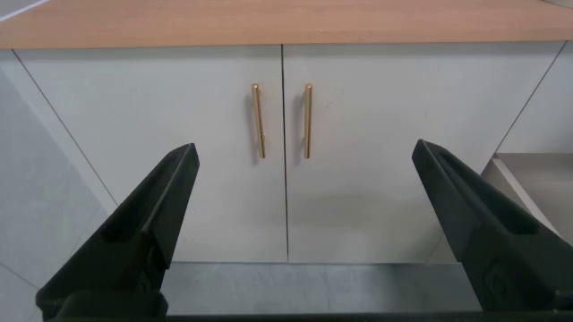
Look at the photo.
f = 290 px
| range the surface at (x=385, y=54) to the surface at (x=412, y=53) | 1.4 inches |
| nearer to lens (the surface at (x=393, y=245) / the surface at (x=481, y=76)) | the surface at (x=481, y=76) |
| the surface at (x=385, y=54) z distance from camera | 14.5 inches |
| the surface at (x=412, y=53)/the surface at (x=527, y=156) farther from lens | the surface at (x=527, y=156) |
